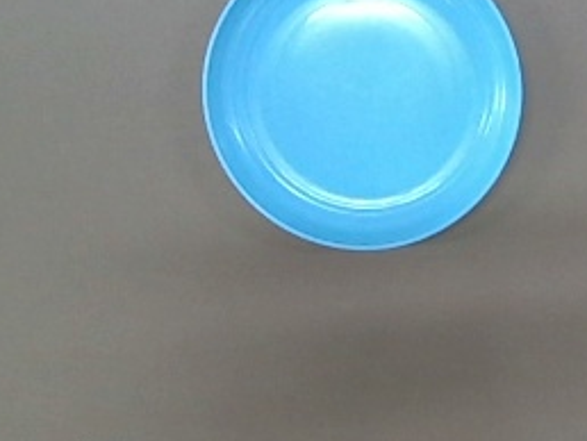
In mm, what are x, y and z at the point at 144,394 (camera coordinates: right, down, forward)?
(-98, 116, 636)

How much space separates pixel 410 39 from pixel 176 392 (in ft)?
0.941

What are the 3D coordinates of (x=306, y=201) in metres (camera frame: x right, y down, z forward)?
(0.009, -0.013, 0.576)

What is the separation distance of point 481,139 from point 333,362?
0.183m

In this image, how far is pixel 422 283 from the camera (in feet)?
1.929

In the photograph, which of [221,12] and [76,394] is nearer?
[221,12]

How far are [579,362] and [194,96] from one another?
1.018ft

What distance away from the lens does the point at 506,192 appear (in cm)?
56.5

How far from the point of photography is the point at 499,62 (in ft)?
1.741

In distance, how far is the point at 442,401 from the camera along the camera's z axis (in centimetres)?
60.5

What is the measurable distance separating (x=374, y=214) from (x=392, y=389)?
4.93 inches

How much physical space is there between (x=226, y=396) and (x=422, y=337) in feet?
0.457

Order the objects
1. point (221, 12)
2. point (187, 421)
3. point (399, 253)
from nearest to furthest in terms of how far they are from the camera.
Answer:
point (221, 12), point (399, 253), point (187, 421)

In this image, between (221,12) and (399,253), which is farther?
(399,253)

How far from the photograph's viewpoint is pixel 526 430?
0.600 metres

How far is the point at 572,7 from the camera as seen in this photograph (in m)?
0.531

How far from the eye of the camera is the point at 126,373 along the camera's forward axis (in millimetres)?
635

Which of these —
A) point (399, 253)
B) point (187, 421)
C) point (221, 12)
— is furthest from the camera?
point (187, 421)

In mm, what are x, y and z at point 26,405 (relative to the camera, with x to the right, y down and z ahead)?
(-178, 124, 652)

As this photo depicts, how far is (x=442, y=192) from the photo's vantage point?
0.556 m

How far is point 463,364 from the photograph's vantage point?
59.6 centimetres

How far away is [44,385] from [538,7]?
0.417 meters
